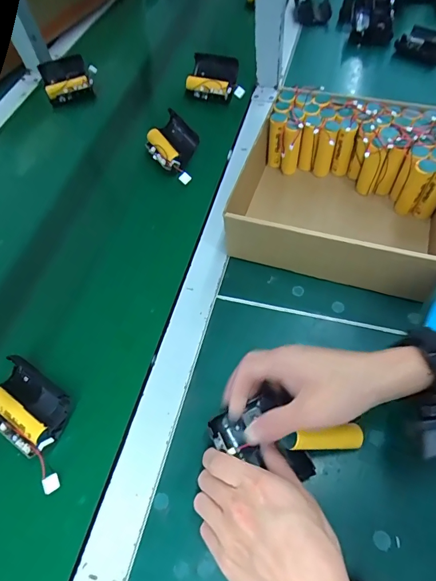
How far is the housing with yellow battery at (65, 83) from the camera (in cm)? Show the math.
Edges: (43, 87), (89, 73)
Actual size ≈ 8.4 cm
Apparent size = √((89 - 43)² + (87 - 73)²) = 48 px
Focal length ≈ 380 px
Distance from the camera = focal length × actual size / apparent size = 380 × 8.4 / 48 = 66.5 cm
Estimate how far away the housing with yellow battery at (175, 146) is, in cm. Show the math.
Edges: (146, 136), (191, 178)
Actual size ≈ 8.8 cm
Apparent size = √((191 - 146)² + (178 - 136)²) = 62 px
Distance from the camera = focal length × actual size / apparent size = 380 × 8.8 / 62 = 53.9 cm
